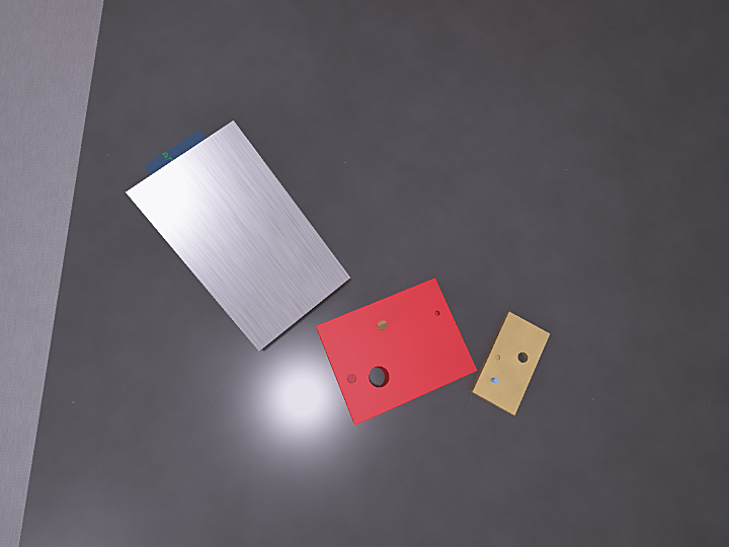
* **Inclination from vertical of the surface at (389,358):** 90°
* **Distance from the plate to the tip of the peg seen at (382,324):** 1.2 centimetres
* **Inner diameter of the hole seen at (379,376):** 2.3 centimetres
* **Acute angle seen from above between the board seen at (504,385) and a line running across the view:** 61°
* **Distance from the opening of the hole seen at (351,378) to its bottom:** 0.8 centimetres
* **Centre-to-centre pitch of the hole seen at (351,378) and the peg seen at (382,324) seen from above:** 6.6 centimetres
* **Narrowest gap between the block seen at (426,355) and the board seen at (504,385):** 1.4 centimetres
